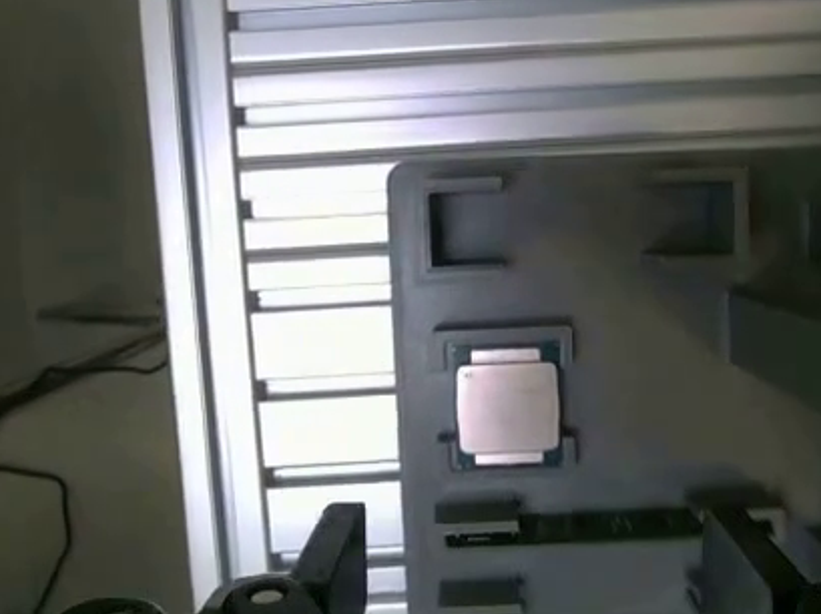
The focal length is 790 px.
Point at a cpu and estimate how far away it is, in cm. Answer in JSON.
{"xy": [508, 402], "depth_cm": 32.0}
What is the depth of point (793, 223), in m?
0.330
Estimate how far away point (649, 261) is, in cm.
32.5
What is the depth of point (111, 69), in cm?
113.1
